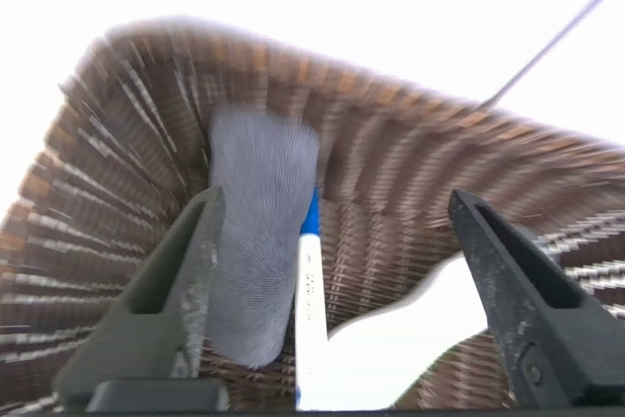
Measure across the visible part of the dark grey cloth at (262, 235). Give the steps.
Physical span ≈ 12.8 cm
Edges: (261, 365), (264, 112)
Apparent span = √((264 - 261)² + (365 - 112)²) = 253 px
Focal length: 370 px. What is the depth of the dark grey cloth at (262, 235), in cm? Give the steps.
Depth = focal length × physical span / apparent span = 370 × 12.8 / 253 = 18.7 cm
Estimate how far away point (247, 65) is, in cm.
16.8
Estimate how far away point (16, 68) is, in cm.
26.1
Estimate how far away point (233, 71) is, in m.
0.173
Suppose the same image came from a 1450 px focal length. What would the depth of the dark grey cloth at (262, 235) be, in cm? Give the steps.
Depth = focal length × physical span / apparent span = 1450 × 12.8 / 253 = 73.4 cm
